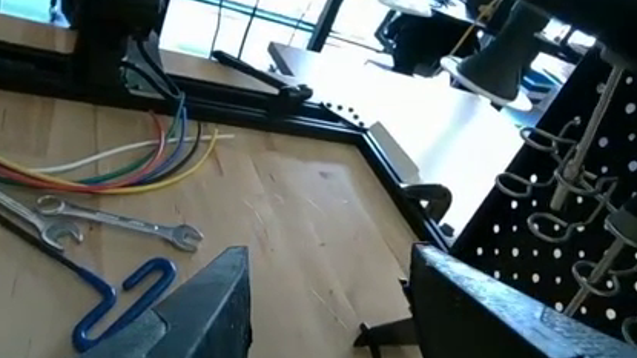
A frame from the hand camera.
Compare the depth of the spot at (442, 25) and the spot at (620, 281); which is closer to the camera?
the spot at (620, 281)
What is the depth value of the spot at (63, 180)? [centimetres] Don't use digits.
forty-two centimetres
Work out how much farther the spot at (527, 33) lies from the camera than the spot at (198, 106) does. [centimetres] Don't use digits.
one hundred thirty-nine centimetres
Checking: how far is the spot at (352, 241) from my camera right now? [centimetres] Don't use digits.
fifty-four centimetres
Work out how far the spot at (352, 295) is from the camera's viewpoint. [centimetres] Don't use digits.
forty-seven centimetres
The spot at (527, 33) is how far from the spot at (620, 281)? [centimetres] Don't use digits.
one hundred ninety-four centimetres
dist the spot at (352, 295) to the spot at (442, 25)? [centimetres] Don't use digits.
two hundred twelve centimetres
